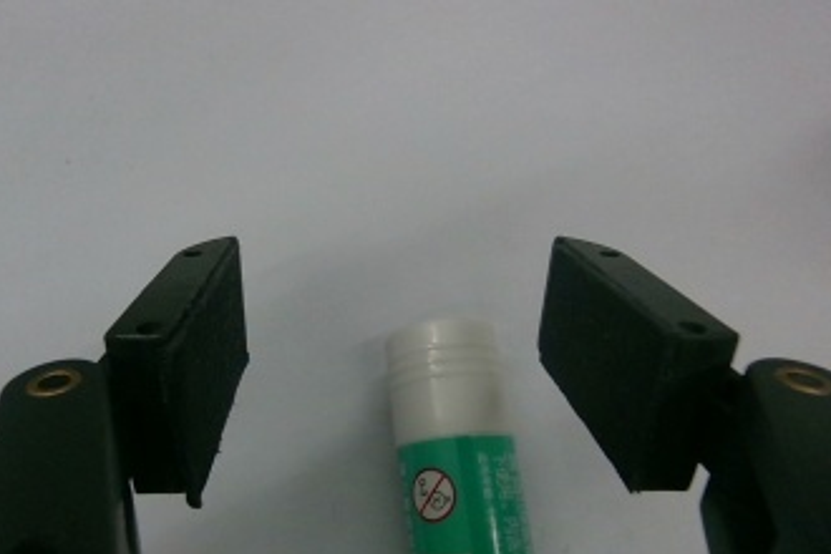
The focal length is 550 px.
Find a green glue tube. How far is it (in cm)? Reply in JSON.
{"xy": [462, 497], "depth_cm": 10.6}
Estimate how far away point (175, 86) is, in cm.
18.5
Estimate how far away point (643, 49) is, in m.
0.176
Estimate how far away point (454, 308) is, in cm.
14.6
